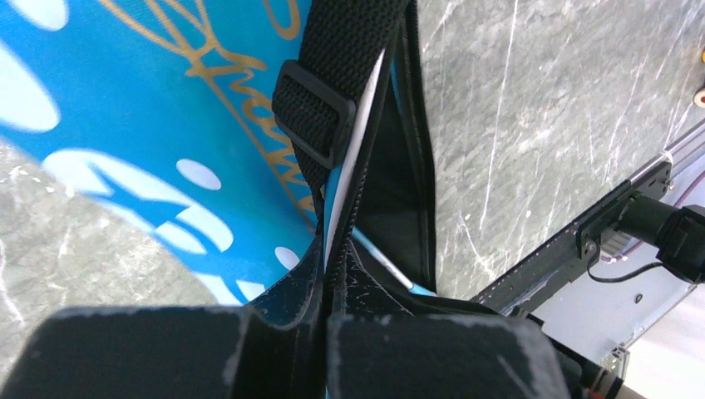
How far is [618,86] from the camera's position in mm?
434

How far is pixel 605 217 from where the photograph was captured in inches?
20.90

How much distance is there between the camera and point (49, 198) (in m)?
0.225

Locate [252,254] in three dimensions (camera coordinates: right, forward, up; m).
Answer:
(-0.083, 0.301, -0.044)

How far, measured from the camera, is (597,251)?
566mm

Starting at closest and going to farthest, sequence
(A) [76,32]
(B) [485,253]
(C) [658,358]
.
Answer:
(A) [76,32]
(B) [485,253]
(C) [658,358]

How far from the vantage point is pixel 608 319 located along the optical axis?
0.734 m

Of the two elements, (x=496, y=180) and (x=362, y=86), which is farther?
(x=496, y=180)

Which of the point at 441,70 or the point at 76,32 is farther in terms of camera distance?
the point at 441,70

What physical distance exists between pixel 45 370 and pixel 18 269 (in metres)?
0.282

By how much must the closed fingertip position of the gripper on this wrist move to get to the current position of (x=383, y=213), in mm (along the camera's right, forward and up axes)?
(35, 180, 7)

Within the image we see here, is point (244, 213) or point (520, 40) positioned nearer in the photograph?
point (244, 213)

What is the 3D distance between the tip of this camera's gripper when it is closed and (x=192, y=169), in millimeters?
153

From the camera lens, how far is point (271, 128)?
0.263 m

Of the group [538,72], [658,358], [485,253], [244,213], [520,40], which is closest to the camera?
[244,213]

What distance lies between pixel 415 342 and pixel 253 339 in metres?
0.017

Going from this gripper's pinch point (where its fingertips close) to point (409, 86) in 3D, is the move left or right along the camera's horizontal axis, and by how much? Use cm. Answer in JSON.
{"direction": "right", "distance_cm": 5.5}

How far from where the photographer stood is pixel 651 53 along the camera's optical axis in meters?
0.436

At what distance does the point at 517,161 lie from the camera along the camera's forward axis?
40.8 cm

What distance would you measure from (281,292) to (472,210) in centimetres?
35.7

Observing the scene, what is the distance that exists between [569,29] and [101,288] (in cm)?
48.2

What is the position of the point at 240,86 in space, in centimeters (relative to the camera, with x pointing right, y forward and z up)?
(-7.5, 24.2, 7.8)

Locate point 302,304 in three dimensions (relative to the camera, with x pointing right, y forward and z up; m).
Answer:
(-0.011, 0.080, -0.023)

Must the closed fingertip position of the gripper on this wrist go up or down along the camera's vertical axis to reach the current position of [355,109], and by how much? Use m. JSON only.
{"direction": "up", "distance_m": 0.045}

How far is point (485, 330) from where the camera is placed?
0.109 feet

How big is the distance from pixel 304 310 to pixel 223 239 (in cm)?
22.9

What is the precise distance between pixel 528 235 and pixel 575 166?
0.352 ft
